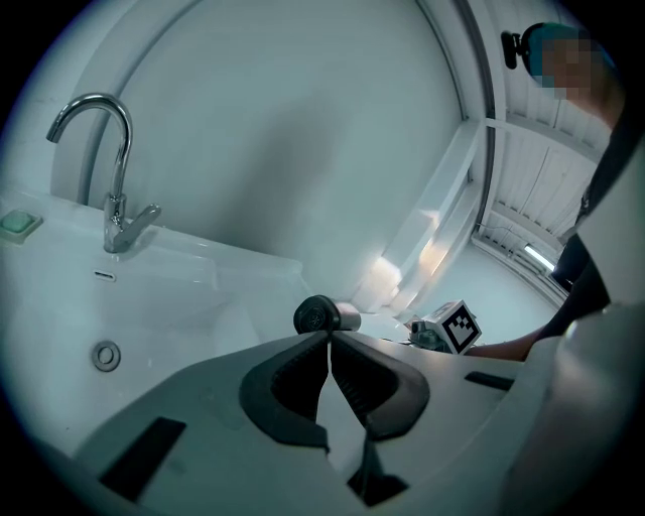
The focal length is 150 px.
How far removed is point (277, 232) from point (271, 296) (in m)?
0.271

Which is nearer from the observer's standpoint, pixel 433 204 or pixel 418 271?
pixel 433 204

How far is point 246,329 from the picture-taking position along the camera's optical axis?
28.1cm

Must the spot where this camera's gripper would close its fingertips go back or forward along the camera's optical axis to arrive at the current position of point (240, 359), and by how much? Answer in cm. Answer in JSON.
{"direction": "back", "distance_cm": 4.9}

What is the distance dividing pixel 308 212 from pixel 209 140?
1.358ft

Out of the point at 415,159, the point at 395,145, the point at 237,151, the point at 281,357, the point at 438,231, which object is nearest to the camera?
the point at 281,357

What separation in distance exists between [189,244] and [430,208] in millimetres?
1320

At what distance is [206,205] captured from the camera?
0.374 metres

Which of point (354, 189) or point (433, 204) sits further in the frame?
point (433, 204)

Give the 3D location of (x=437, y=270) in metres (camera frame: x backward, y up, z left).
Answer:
(-2.224, -0.225, -1.927)

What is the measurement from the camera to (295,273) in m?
0.519

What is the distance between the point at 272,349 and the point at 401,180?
0.999m

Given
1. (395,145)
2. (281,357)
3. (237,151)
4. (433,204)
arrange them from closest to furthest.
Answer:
(281,357) < (237,151) < (395,145) < (433,204)

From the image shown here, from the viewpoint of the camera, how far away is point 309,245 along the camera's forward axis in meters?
0.692

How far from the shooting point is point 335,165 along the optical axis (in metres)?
0.536

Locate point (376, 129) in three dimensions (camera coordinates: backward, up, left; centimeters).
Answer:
(-52.4, 55.4, -22.6)

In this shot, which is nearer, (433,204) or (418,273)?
(433,204)

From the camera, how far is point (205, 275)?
0.943 ft

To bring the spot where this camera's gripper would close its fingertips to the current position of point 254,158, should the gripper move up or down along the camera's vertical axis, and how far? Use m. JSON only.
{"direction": "up", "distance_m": 0.348}

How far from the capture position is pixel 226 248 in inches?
14.08

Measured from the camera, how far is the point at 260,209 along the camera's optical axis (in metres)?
0.480

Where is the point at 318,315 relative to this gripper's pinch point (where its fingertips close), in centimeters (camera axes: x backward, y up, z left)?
(-9.3, -2.8, 1.5)

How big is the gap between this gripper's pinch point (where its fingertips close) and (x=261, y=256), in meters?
0.382

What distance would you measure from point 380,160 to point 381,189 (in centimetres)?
15.6

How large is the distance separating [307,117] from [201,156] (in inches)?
13.48

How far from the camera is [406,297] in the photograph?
182.9 centimetres

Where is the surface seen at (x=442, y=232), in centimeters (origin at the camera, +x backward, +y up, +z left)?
(-163.4, 31.9, -150.9)
